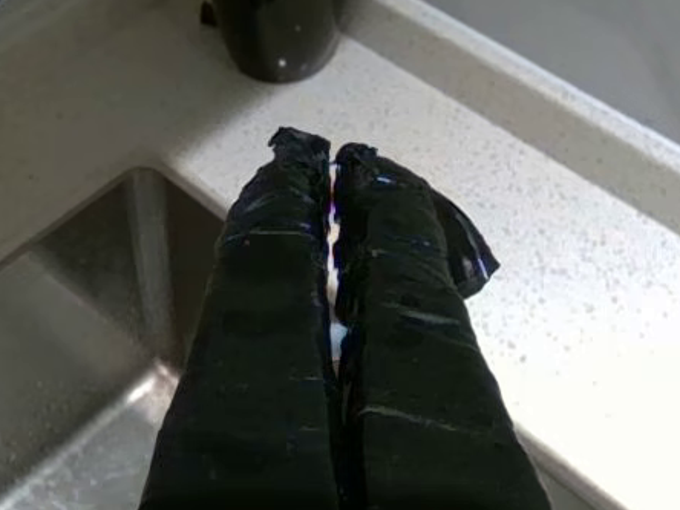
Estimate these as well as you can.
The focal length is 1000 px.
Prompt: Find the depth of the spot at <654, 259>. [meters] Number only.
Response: 0.565

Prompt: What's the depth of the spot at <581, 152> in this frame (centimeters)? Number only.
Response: 58.8

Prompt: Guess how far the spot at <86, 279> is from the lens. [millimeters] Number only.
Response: 601

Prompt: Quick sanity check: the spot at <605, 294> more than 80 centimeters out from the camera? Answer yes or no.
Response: no

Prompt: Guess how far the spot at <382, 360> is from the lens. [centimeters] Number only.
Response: 9.7

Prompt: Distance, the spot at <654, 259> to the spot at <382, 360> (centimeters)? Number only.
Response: 49.7

